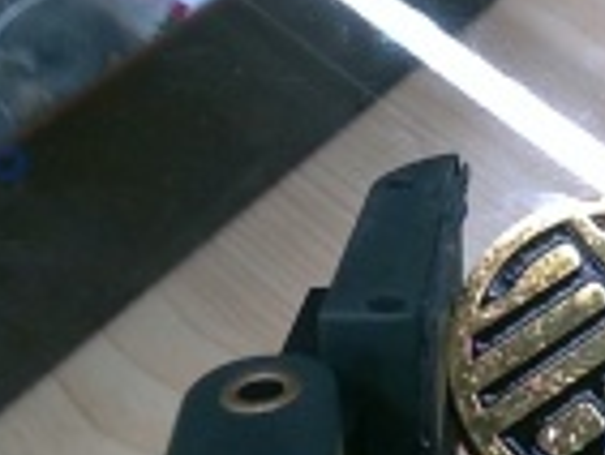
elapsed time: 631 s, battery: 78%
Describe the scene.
A dark gripper reaches in from the bottom, next to a round gold and black object at the right edge. Behind them is a pale wood-grain surface with a wide dark band across it. A bright white strip crosses the upper right, and something blurry and clear-looking sits at the upper left.

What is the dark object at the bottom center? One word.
Gripper

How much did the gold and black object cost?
Can't tell from the photo.

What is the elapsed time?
631 s

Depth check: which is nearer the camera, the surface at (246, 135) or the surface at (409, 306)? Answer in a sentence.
Between the surface at (246, 135) and the surface at (409, 306), the one that comes first in depth is the surface at (409, 306).

